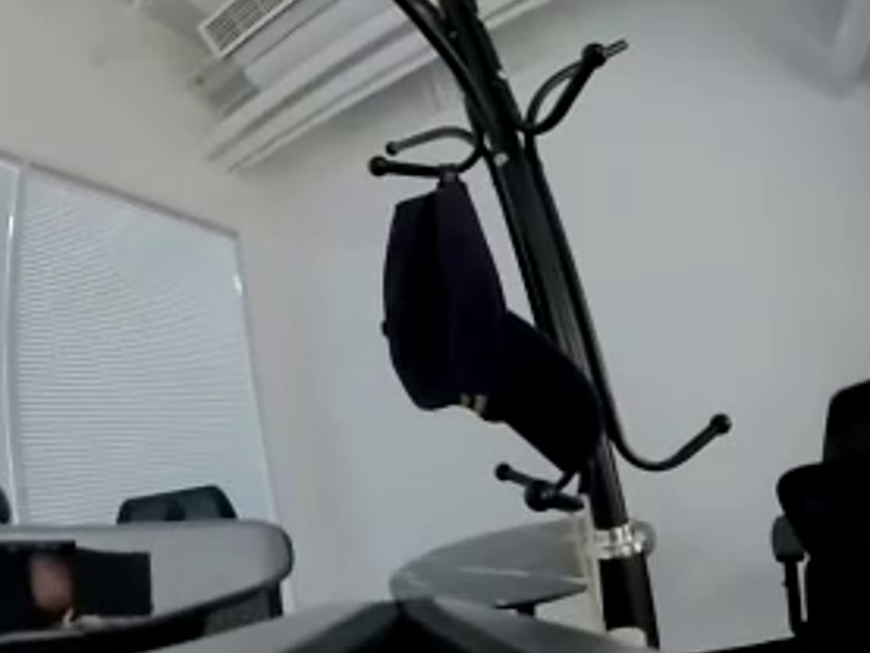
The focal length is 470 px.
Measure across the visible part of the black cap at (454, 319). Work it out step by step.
Physical size ≈ 24.8 cm
Endpoints: (392, 222), (543, 457)
Size in pixels = √((543 - 392)² + (457 - 222)²) = 279 px
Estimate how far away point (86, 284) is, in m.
1.659
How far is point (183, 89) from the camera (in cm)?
229.3
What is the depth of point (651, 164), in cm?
161.8
